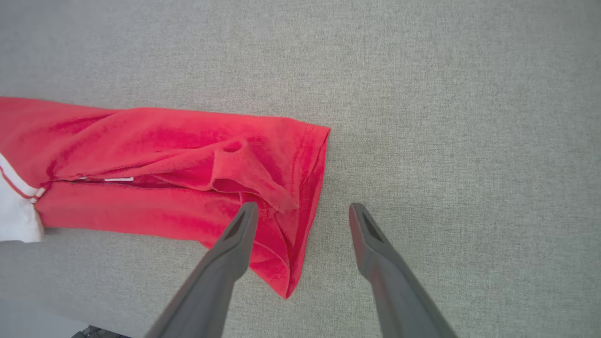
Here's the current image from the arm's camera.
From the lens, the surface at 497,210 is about sixteen centimetres away.
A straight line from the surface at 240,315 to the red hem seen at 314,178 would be thirteen centimetres long.
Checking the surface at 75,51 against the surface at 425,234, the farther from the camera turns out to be the surface at 75,51.
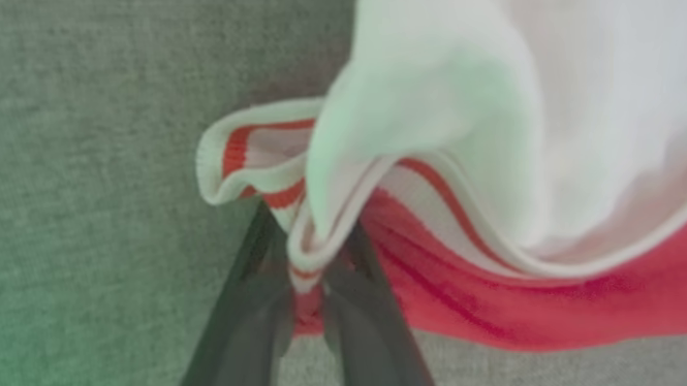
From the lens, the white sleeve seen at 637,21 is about eight centimetres away.
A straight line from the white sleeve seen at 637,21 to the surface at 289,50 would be five centimetres long.
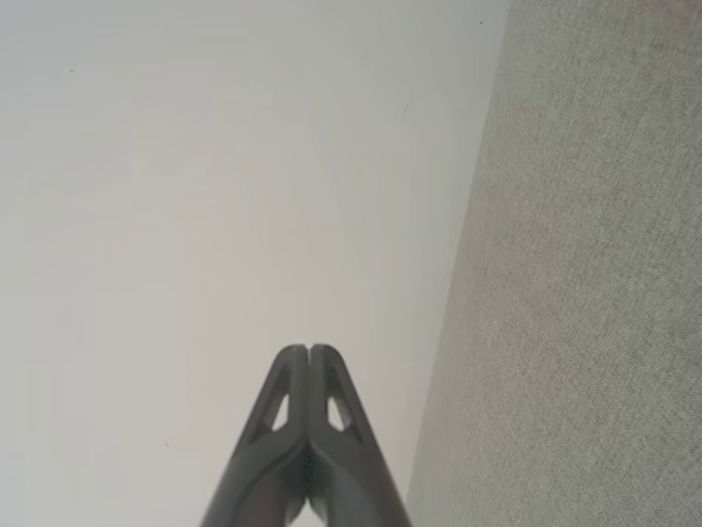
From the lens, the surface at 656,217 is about nineteen centimetres away.
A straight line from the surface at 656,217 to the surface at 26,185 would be fifty-seven centimetres long.
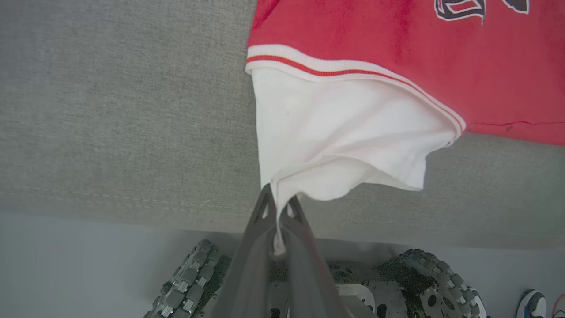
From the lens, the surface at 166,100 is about fifteen centimetres away.
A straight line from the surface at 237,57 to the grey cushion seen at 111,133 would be ten centimetres long.
